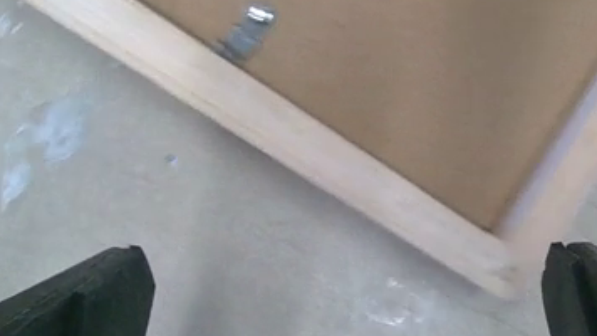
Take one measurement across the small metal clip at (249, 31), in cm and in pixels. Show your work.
Physical size ≈ 1.9 cm
Opposite edges: (228, 58), (269, 7)
Size in pixels = √((269 - 228)² + (58 - 7)²) = 65 px
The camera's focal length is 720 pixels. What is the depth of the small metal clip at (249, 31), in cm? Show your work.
Depth = focal length · physical size / size in pixels = 720 · 1.9 / 65 = 21.0 cm
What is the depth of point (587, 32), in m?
0.227
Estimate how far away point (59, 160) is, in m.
0.198
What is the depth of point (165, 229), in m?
0.208
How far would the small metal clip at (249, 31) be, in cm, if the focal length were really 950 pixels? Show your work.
Depth = focal length · physical size / size in pixels = 950 · 1.9 / 65 = 27.8 cm
